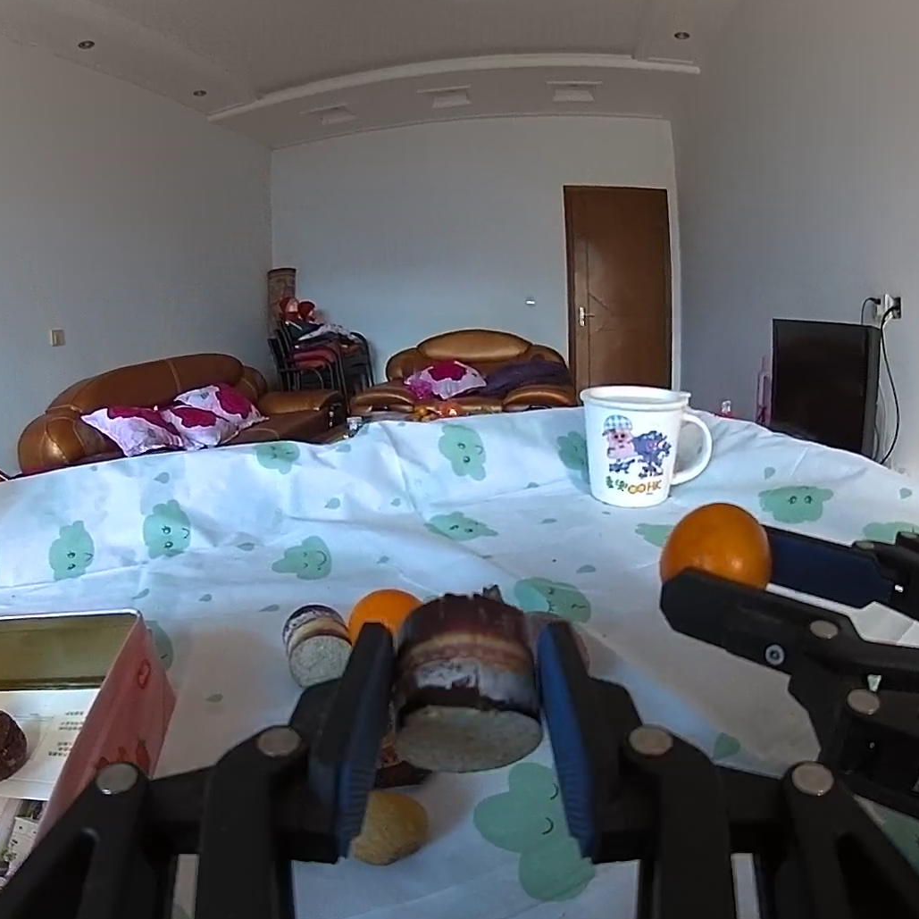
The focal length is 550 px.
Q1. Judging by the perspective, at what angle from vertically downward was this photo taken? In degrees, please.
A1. 75 degrees

